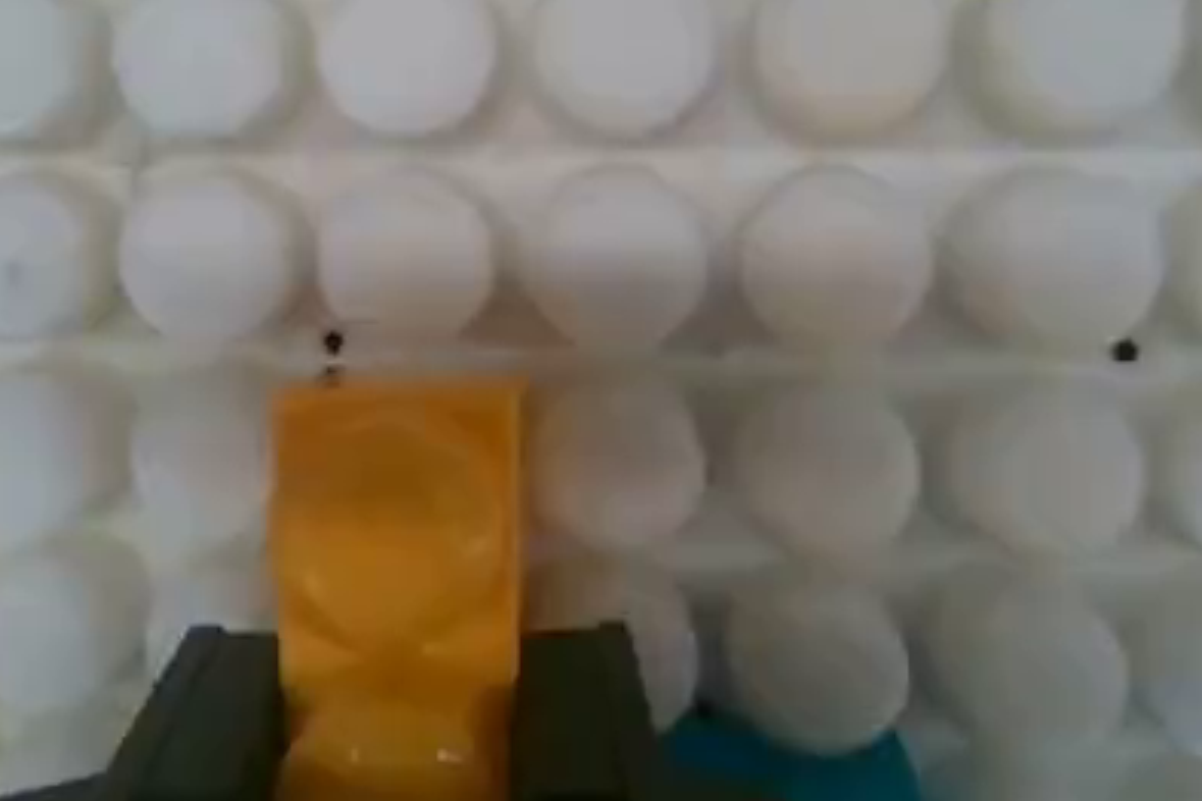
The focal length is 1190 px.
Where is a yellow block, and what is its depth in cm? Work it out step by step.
Location: (389, 619)
Edges: (279, 649), (518, 649)
Span in pixels = 518 - 279 = 239 px
Real span ≈ 2.6 cm
Depth = focal length × real span / span in pixels = 1190 × 2.6 / 239 = 12.9 cm
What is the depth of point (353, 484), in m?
0.127
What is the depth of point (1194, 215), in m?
0.165
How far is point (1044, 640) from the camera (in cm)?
17.6
